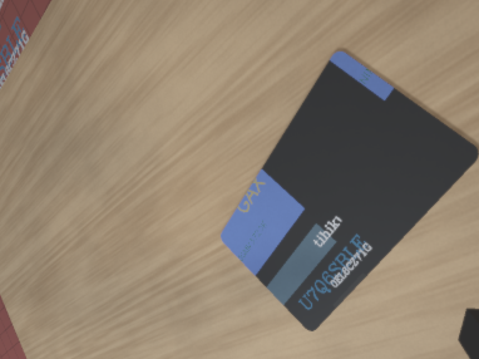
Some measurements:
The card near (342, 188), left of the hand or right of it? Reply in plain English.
To center on the card near (342, 188), the arm must translate right.
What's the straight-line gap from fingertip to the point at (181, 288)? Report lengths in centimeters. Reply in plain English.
Straight-line range from the fingertips to the point at (181, 288): 10.3 cm.
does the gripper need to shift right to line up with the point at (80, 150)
No.
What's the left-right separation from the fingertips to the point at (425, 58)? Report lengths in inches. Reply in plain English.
The horizontal offset in the image from the tool tip to the point at (425, 58) is 2.1 in to the right.
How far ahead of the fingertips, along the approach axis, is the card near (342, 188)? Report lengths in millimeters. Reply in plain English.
The forward offset of the card near (342, 188) from the gripper's fingertips along the tool axis is 54 mm.
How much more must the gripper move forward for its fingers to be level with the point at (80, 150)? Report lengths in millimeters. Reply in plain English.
Counting only the direction the gripper points, the point at (80, 150) is ahead of the jaw tips by 129 mm.
